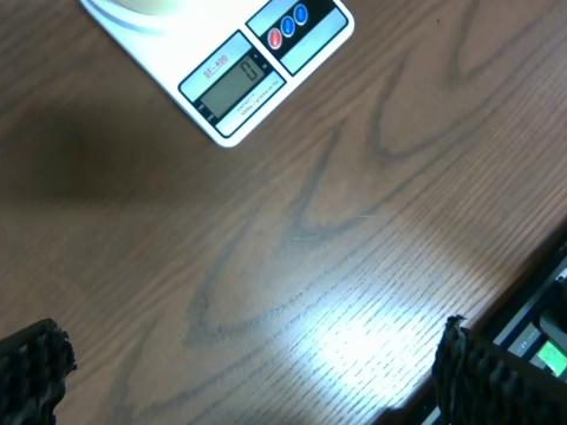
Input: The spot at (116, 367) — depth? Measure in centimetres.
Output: 29.1 centimetres
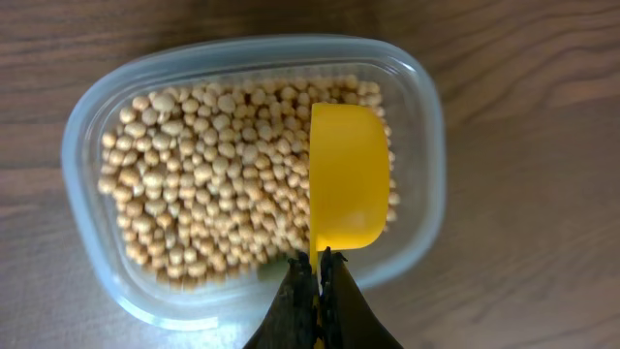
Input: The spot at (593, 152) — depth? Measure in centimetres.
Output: 27.7 centimetres
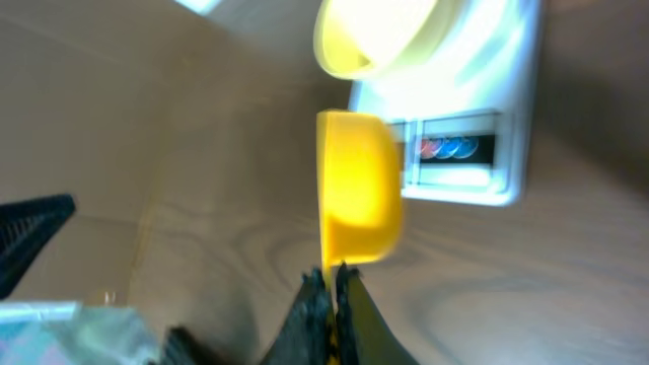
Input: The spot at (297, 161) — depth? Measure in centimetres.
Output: 41.9 centimetres
